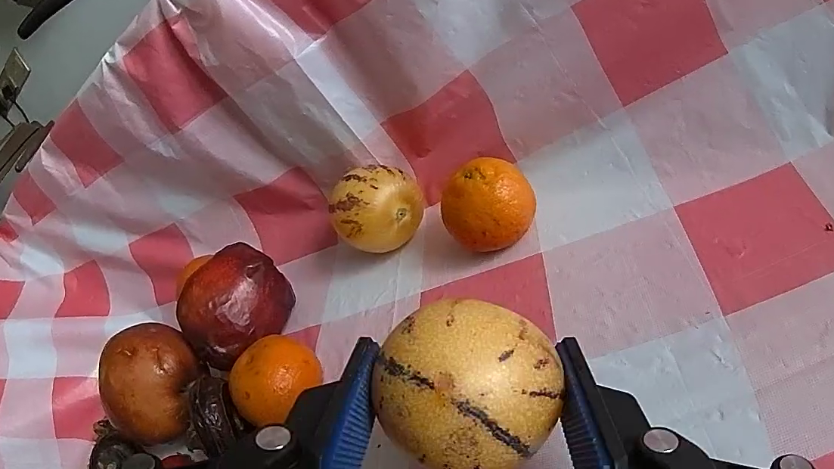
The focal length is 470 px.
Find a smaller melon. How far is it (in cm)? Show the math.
Position in the image: (378, 209)
Endpoints: (329, 216), (425, 202)
Span in the image = √((425 - 329)² + (216 - 202)²) = 97 px
Actual span ≈ 4.6 cm
Depth = focal length × actual span / span in the image = 470 × 4.6 / 97 = 22.3 cm
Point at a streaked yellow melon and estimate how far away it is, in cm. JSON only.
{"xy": [469, 389], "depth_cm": 9.1}
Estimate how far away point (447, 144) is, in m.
0.230
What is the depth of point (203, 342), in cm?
19.0
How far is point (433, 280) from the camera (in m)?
0.205
